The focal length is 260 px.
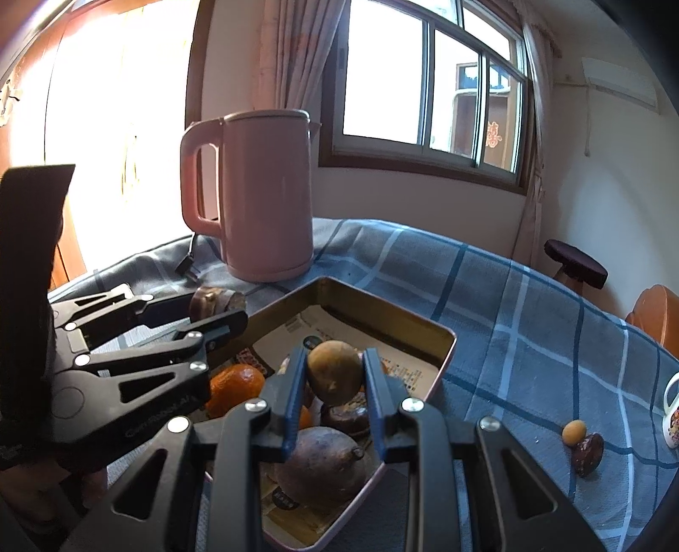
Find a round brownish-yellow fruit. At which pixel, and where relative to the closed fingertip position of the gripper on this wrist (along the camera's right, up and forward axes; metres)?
(333, 376), offset (0.000, 0.001, -0.025)

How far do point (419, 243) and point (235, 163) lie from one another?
0.279 meters

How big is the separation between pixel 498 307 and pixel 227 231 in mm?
378

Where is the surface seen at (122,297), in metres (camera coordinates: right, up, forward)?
(-0.146, -0.004, 0.138)

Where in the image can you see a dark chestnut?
(588,454)

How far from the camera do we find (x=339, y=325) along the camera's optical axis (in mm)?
271

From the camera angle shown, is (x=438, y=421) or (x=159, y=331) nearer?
(x=438, y=421)

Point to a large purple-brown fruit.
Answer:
(323, 463)

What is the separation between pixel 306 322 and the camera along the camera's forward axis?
26.8cm

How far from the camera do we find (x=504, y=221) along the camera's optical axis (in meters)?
1.728

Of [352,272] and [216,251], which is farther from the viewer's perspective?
[216,251]

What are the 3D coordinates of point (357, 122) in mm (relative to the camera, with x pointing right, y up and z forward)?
(130, 820, 1076)

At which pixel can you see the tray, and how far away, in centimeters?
(382,306), 24.3 centimeters

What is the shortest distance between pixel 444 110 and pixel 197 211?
62.48 inches

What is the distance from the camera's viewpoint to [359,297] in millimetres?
257

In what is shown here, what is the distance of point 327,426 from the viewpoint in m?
0.157

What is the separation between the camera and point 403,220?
1.344 meters

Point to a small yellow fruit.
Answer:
(574, 432)

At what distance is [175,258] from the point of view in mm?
357

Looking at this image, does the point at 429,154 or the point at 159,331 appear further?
the point at 429,154

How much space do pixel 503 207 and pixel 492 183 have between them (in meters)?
0.293

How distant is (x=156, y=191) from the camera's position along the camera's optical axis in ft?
3.031
